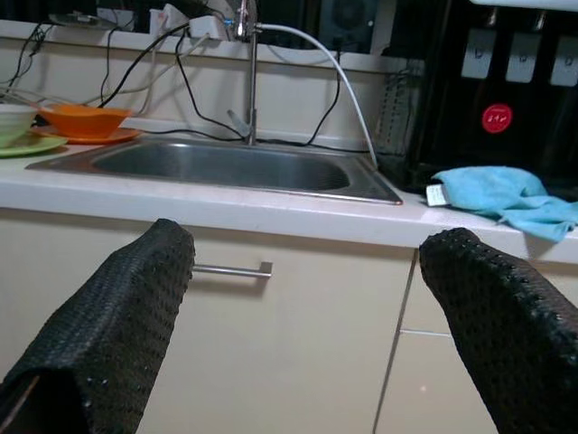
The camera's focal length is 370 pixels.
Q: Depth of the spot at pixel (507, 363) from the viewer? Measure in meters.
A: 0.07 m or so.
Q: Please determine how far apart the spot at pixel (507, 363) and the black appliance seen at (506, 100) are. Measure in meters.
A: The distance is about 0.62 m.
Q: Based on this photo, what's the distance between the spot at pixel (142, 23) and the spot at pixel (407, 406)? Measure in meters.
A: Roughly 1.02 m in a straight line.
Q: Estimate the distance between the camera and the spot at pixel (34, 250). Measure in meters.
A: Estimated at 0.48 m.
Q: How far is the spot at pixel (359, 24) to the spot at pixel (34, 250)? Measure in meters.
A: 0.84 m
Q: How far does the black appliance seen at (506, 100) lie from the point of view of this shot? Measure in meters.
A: Roughly 0.57 m.
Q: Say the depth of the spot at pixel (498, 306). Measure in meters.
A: Roughly 0.07 m from the viewpoint.
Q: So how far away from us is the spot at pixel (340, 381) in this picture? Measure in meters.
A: Roughly 0.54 m from the viewpoint.
